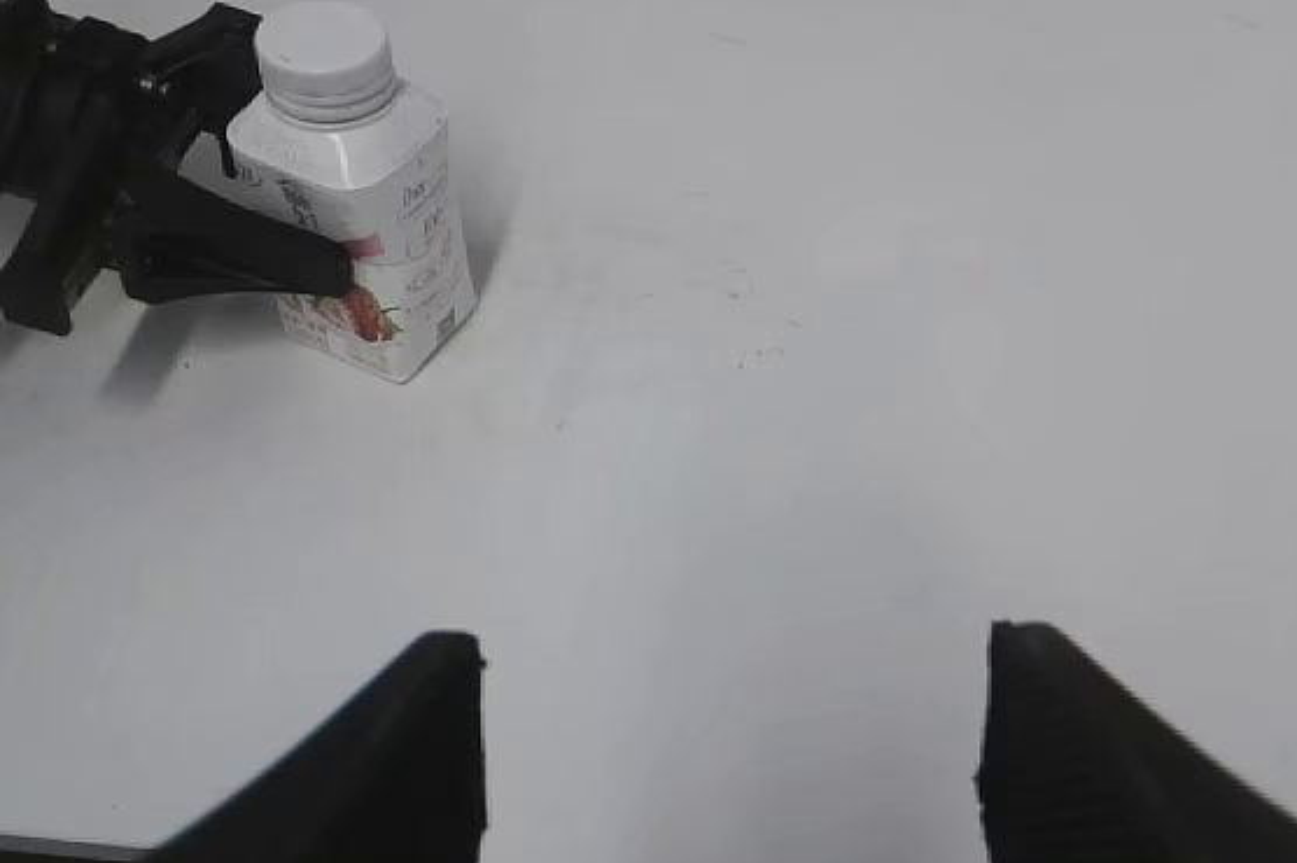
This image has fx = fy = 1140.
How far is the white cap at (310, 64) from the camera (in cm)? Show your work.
Real span ≈ 4.0 cm
Edge pixels: (261, 75), (391, 47)
Apparent span = sqrt((391 - 261)^2 + (75 - 47)^2) = 133 px
Depth = focal length * real span / apparent span = 1140 * 4.0 / 133 = 34.3 cm
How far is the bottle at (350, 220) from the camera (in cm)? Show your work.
Real span ≈ 13.3 cm
Edge pixels: (316, 2), (374, 371)
Apparent span = sqrt((374 - 316)^2 + (371 - 2)^2) = 374 px
Depth = focal length * real span / apparent span = 1140 * 13.3 / 374 = 40.5 cm
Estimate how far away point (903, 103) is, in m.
0.57
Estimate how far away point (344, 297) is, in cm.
40.8
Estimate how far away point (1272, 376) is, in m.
0.48
